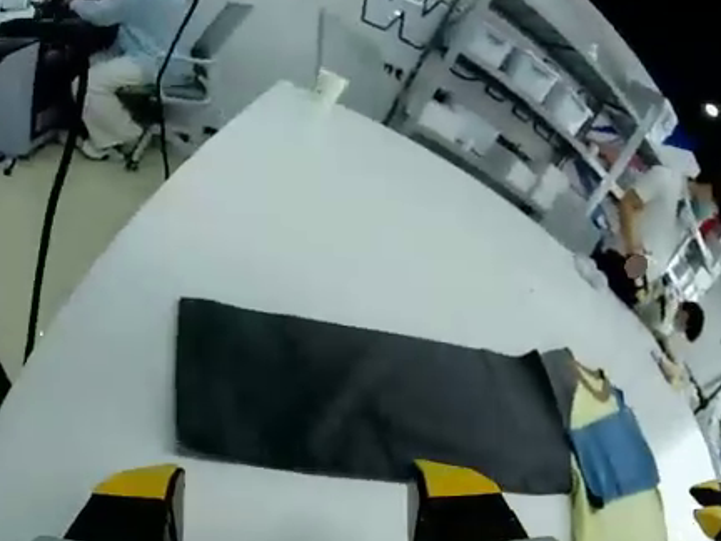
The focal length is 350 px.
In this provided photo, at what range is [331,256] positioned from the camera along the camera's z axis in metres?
0.28

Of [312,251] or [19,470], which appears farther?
[312,251]

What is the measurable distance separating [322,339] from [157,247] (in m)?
0.12

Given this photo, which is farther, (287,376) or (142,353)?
(287,376)

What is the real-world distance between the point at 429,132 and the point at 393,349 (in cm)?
197.4

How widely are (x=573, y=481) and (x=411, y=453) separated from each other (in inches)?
7.15

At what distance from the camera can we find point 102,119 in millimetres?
1237

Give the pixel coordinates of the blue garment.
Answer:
(615,453)

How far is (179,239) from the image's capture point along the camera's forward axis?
8.25 inches

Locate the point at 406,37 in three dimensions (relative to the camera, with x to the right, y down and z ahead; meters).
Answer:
(0.390, -1.632, 2.094)

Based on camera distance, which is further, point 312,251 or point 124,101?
point 124,101

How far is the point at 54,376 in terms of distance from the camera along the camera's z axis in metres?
0.10

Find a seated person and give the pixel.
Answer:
(136, 17)

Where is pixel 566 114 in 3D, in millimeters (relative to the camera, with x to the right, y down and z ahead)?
(1371, -1027, 1860)

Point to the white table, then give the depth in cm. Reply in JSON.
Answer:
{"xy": [311, 209], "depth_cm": 32.7}

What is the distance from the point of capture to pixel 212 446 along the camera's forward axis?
0.12 metres

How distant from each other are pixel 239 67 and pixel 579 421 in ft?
8.31

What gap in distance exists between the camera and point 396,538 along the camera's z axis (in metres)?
0.13

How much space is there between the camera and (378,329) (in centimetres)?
24.3

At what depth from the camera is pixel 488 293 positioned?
0.40 meters
